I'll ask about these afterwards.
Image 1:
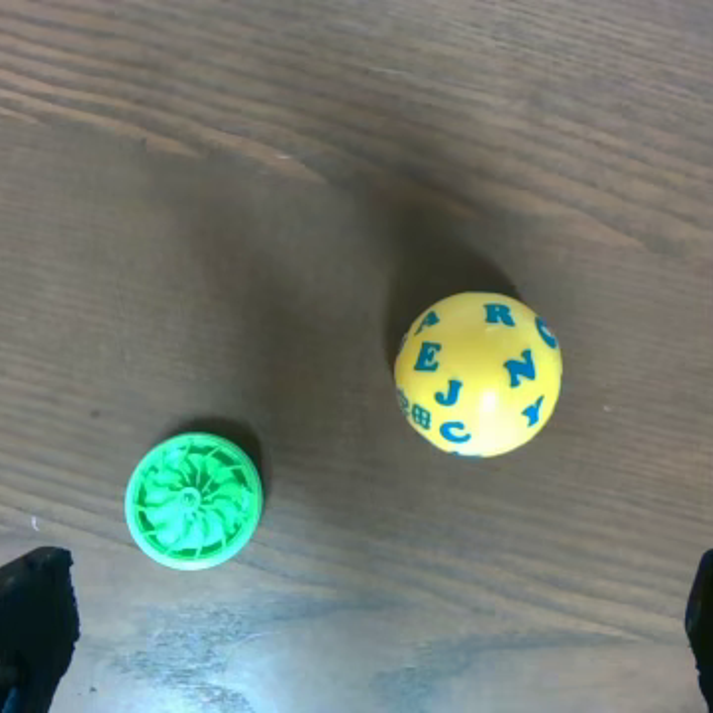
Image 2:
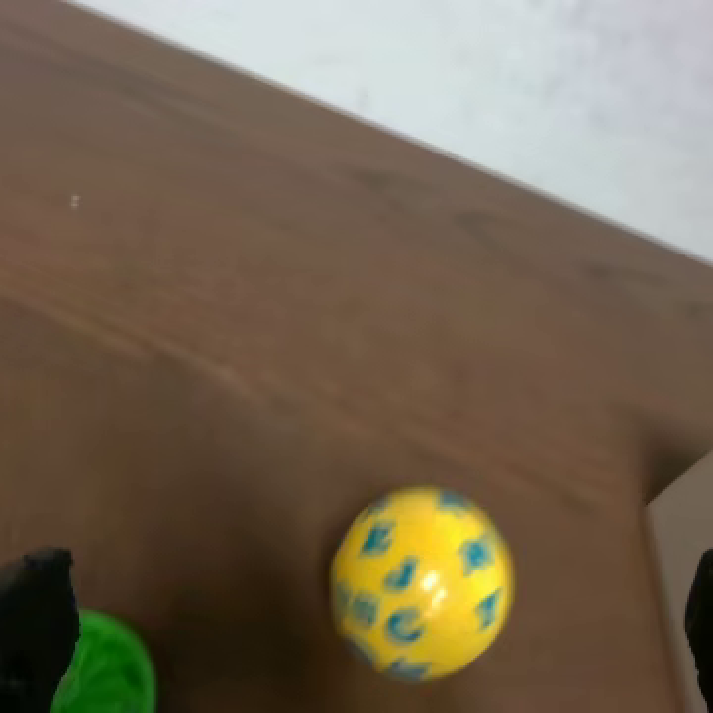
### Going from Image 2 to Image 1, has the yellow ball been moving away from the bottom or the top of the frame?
the bottom

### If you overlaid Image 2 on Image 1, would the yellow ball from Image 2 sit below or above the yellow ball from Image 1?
below

